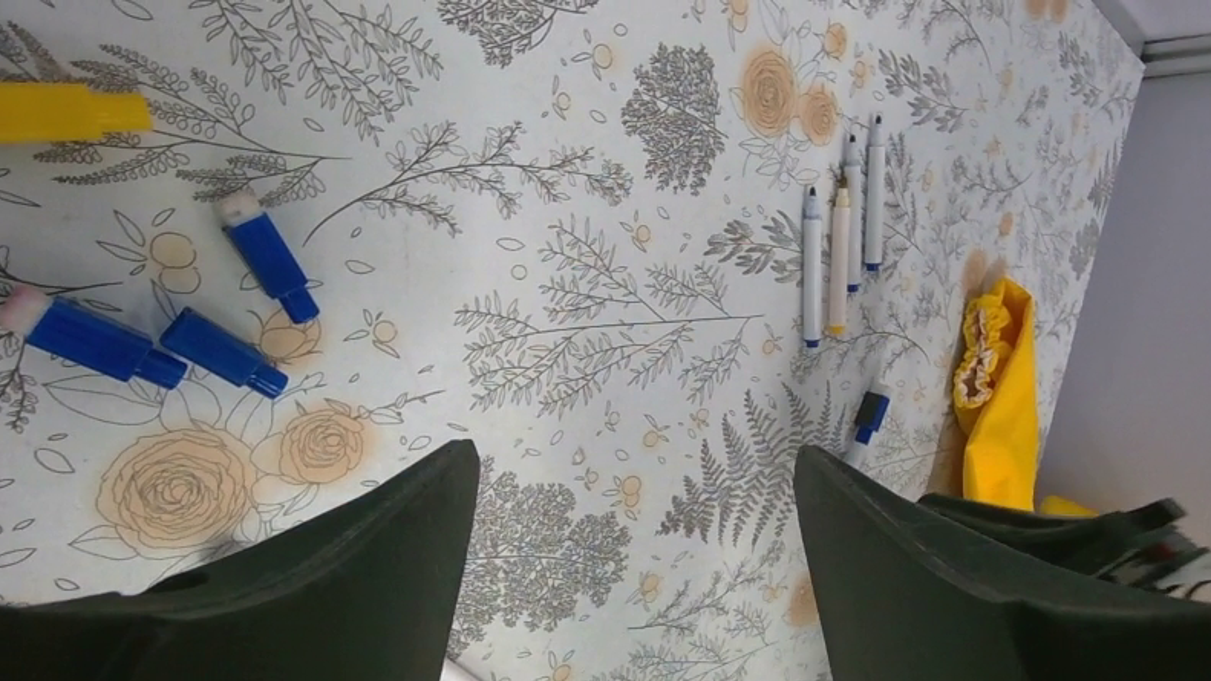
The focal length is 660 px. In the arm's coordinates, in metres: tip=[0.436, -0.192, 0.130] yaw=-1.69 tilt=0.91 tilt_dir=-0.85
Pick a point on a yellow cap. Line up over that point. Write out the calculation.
Yellow cap: pixel (48, 114)
Going straight down, the gripper lands at: (424, 364)
Error right in the image ≈ -0.090 m
Error up in the image ≈ 0.077 m
Image right, in the arm's axes = (cos(yaw), sin(yaw)) = (cos(-1.69), sin(-1.69)) = (-0.119, -0.993)
Image up, in the arm's axes = (-sin(yaw), cos(yaw)) = (0.993, -0.119)
Move = error right * image right + error up * image up = -0.090 * (-0.119, -0.993) + 0.077 * (0.993, -0.119) = (0.087, 0.080) m
Goal = tip + move = (0.436, -0.192) + (0.087, 0.080) = (0.523, -0.112) m
Length of the move = sqrt(0.087^2 + 0.080^2) = 0.118 m
Lined up already (within 0.02 m)? 0.118 >= 0.02, so no
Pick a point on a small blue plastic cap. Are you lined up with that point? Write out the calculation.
Small blue plastic cap: pixel (296, 302)
Going straight down, the gripper lands at: (424, 364)
Error right in the image ≈ -0.042 m
Error up in the image ≈ 0.027 m
Image right, in the arm's axes = (cos(yaw), sin(yaw)) = (cos(-1.69), sin(-1.69)) = (-0.119, -0.993)
Image up, in the arm's axes = (-sin(yaw), cos(yaw)) = (0.993, -0.119)
Move = error right * image right + error up * image up = -0.042 * (-0.119, -0.993) + 0.027 * (0.993, -0.119) = (0.032, 0.038) m
Goal = tip + move = (0.436, -0.192) + (0.032, 0.038) = (0.468, -0.154) m
Length of the move = sqrt(0.032^2 + 0.038^2) = 0.050 m
Lined up (within 0.02 m)? 0.050 >= 0.02, so no
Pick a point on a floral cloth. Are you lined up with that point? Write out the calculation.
Floral cloth: pixel (530, 164)
Going straight down, the gripper lands at: (424, 364)
Error right in the image ≈ 0.046 m
Error up in the image ≈ 0.071 m
Image right, in the arm's axes = (cos(yaw), sin(yaw)) = (cos(-1.69), sin(-1.69)) = (-0.119, -0.993)
Image up, in the arm's axes = (-sin(yaw), cos(yaw)) = (0.993, -0.119)
Move = error right * image right + error up * image up = 0.046 * (-0.119, -0.993) + 0.071 * (0.993, -0.119) = (0.065, -0.054) m
Goal = tip + move = (0.436, -0.192) + (0.065, -0.054) = (0.501, -0.246) m
Length of the move = sqrt(0.065^2 + (-0.054)^2) = 0.085 m
Lined up (within 0.02 m)? 0.085 >= 0.02, so no
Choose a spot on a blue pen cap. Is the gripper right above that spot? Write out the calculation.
Blue pen cap: pixel (193, 337)
Going straight down, the gripper lands at: (424, 364)
Error right in the image ≈ -0.070 m
Error up in the image ≈ 0.020 m
Image right, in the arm's axes = (cos(yaw), sin(yaw)) = (cos(-1.69), sin(-1.69)) = (-0.119, -0.993)
Image up, in the arm's axes = (-sin(yaw), cos(yaw)) = (0.993, -0.119)
Move = error right * image right + error up * image up = -0.070 * (-0.119, -0.993) + 0.020 * (0.993, -0.119) = (0.028, 0.067) m
Goal = tip + move = (0.436, -0.192) + (0.028, 0.067) = (0.464, -0.125) m
Length of the move = sqrt(0.028^2 + 0.067^2) = 0.073 m
Lined up (within 0.02 m)? 0.073 >= 0.02, so no
